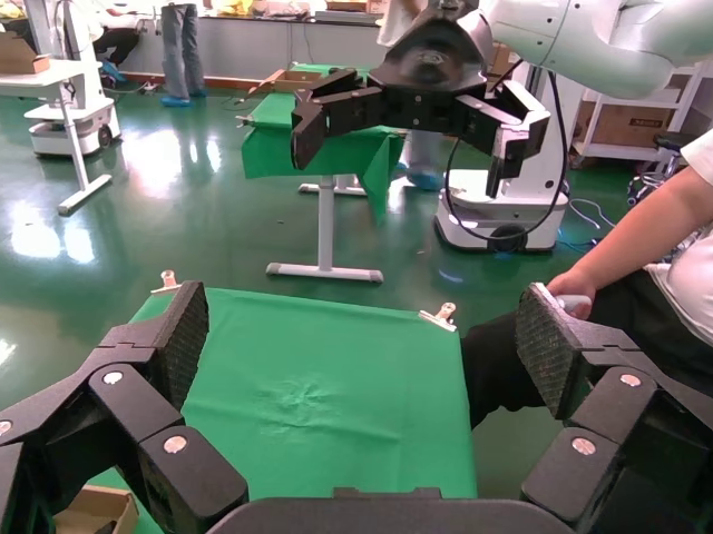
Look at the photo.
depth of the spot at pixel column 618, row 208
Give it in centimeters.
306.0

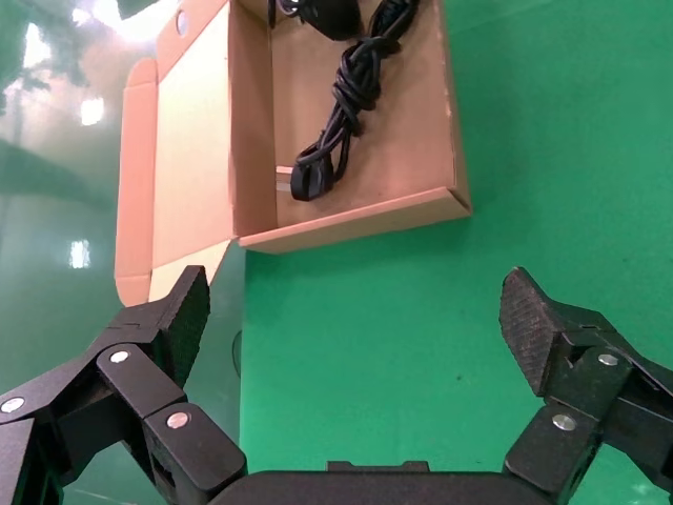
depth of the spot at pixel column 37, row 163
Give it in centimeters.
62.8

